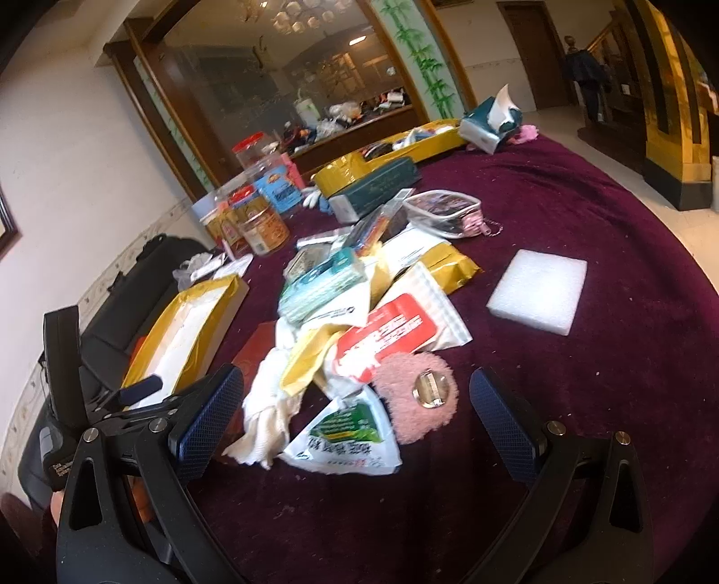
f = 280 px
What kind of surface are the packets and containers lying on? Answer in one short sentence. They are lying on a table covered with a dark purple cloth.
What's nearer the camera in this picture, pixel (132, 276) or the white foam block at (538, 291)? The white foam block at (538, 291)
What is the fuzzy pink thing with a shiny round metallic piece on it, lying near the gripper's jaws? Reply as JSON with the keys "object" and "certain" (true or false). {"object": "fluffy pink item with a round metallic piece, possibly a plush accessory", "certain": false}
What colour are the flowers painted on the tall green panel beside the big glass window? The panel shows green bamboo, not flowers.
